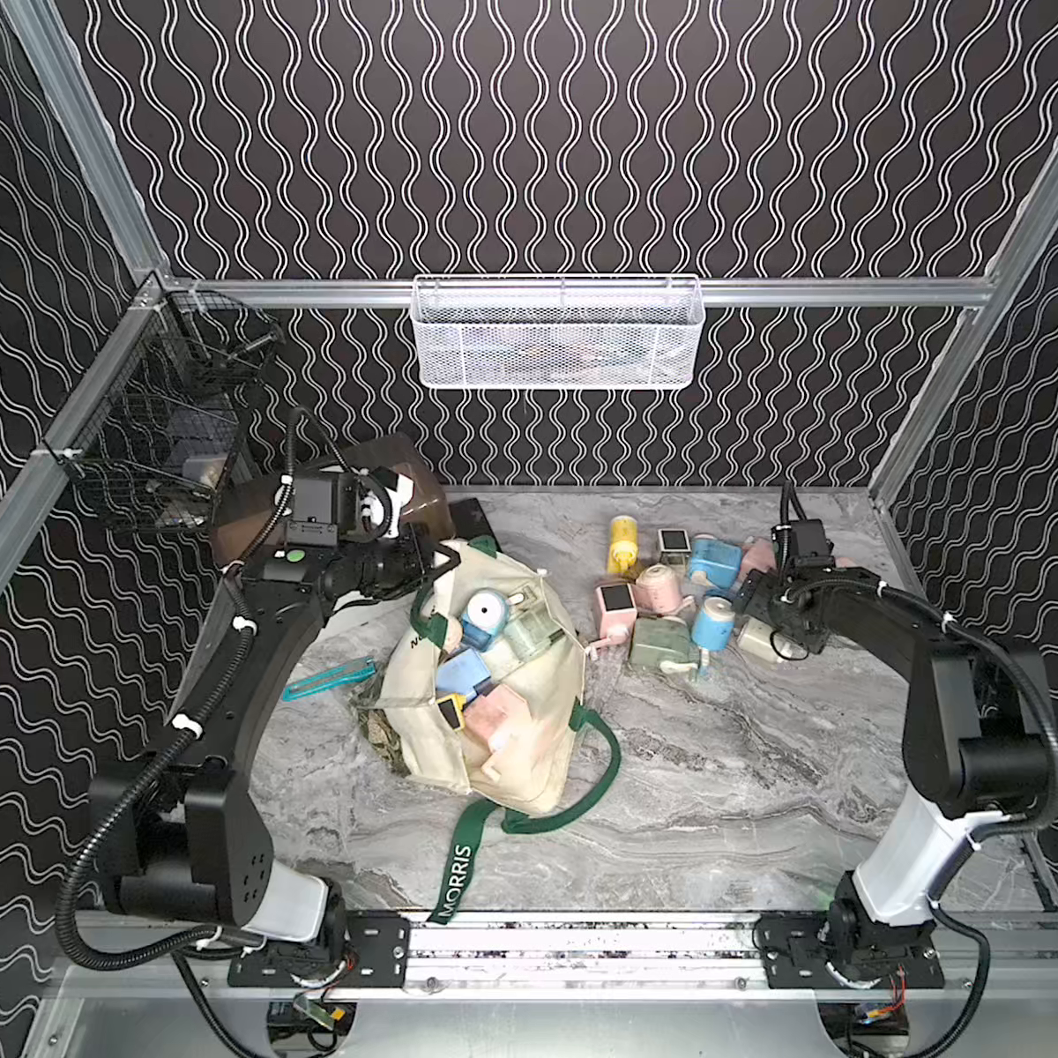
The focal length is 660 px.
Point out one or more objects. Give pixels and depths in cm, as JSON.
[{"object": "teal utility knife", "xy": [366, 667], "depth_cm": 98.1}, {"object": "white wire basket", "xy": [652, 339], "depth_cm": 88.3}]
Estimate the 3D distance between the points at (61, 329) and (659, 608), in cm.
85.5
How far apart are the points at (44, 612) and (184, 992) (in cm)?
44.1
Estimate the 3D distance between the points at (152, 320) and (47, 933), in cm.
75.9
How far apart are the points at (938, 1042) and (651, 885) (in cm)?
32.3
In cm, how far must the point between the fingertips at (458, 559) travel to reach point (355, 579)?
16.3
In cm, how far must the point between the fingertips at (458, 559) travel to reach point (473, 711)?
22.4
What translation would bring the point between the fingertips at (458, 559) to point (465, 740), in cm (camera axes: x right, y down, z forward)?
-0.1, 24.6, 8.0
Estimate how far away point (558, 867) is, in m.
0.822
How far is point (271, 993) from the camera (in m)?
0.731
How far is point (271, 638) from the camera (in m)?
0.522
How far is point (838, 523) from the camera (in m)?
1.185
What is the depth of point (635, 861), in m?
0.829
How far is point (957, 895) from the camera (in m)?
0.801
